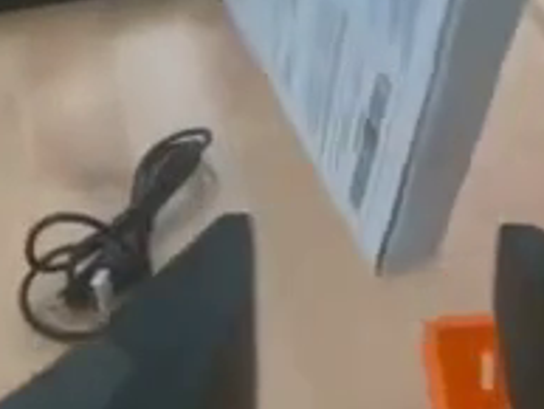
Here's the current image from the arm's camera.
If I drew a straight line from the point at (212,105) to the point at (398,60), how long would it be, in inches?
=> 12.5 in.
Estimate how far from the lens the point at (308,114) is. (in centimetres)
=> 21.8 cm.
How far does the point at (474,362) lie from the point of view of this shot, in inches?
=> 11.1 in.
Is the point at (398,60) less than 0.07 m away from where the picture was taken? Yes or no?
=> No.
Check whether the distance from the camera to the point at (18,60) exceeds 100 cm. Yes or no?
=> No.
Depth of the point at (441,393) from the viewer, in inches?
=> 10.1 in.
